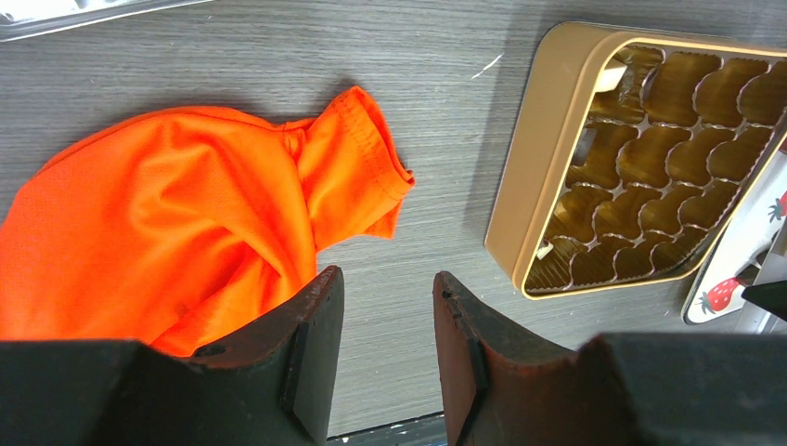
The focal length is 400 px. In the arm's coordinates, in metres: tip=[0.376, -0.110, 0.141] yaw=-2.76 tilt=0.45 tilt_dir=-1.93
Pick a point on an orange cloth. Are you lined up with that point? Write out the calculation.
Orange cloth: at (173, 220)
Going straight down, the gripper lands at: (333, 168)
Offset right in the image ≈ -0.091 m
Offset up in the image ≈ -0.021 m
Image right, in the arm's axes = (cos(yaw), sin(yaw)) = (cos(-2.76), sin(-2.76)) = (-0.928, -0.372)
Image up, in the arm's axes = (-sin(yaw), cos(yaw)) = (0.372, -0.928)
Move = offset right × image right + offset up × image up = -0.091 × (-0.928, -0.372) + (-0.021) × (0.372, -0.928) = (0.077, 0.053) m
Goal = tip + move = (0.376, -0.110) + (0.077, 0.053) = (0.453, -0.057) m
Length of the move = √(0.077² + 0.053²) = 0.093 m
Lined up (within 0.02 m)? 0.093 ≥ 0.02, so no
